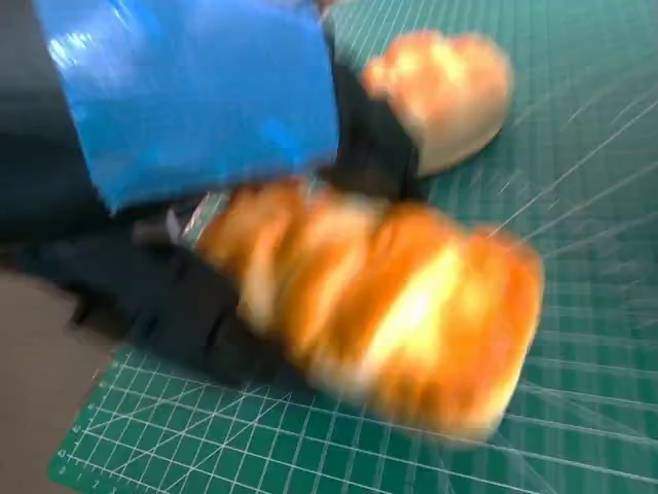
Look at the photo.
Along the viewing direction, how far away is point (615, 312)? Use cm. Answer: 12.9
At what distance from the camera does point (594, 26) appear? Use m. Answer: 0.232
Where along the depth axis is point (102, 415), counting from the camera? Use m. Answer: 0.168
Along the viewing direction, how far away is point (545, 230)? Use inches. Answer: 6.2
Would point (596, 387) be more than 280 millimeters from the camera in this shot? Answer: no
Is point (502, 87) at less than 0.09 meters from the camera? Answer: no
